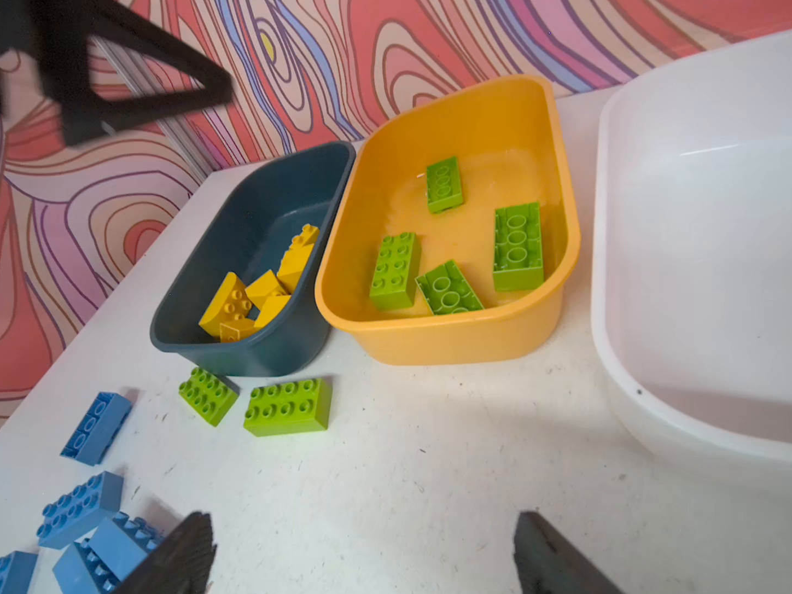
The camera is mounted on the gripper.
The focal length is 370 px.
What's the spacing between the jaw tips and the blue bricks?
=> 36.3 cm
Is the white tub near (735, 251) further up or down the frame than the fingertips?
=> up
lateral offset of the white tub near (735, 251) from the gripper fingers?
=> right by 22.5 cm
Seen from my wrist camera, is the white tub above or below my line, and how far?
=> up by 2.5 cm
